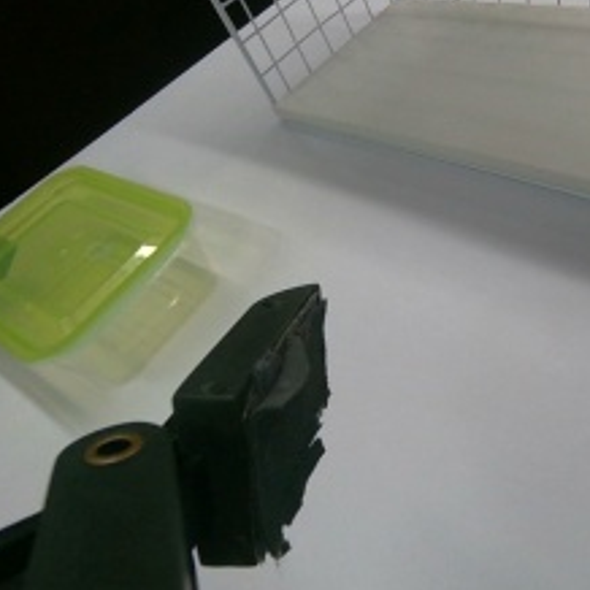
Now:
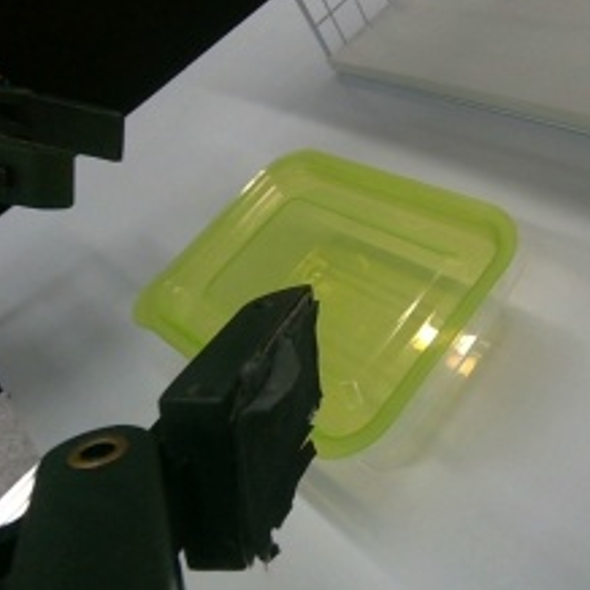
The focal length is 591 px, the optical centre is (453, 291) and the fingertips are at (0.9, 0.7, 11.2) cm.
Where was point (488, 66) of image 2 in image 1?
[423, 115]
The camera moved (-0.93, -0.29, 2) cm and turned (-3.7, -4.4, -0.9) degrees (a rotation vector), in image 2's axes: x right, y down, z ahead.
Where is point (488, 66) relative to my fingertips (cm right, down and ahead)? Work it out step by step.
In image 1: (423, 115)
Lens distortion: small
Corrected for the turn = (423, 115) rotated by (3.7, 4.4, 0.9) degrees = (471, 73)
Disparity in x = 471 - 488 = -17 px
Pixels from centre = 471 - 453 = 18 px
Depth = (focal length * move right - pixels from centre * move ahead) / disparity = (591 * (-0.93) - 18 * 2) / (-17) = (-549.63 - 36) / (-17) = -585.63 / (-17) = 34.4 cm
Right of the camera = (x - centre x) * depth / focal length = (488 - 453) * 34.4 / 591 = 2.0 cm
Down from the camera = (y - centre y) * depth / focal length = (66 - 291) * 34.4 / 591 = -13.1 cm
From the fingertips = (right, down, depth) - fingertips = (2.0, -13.1, 34.4) - (0.9, 0.7, 11.2) = (1.1, -13.8, 23.2) cm
Between the fingers? no
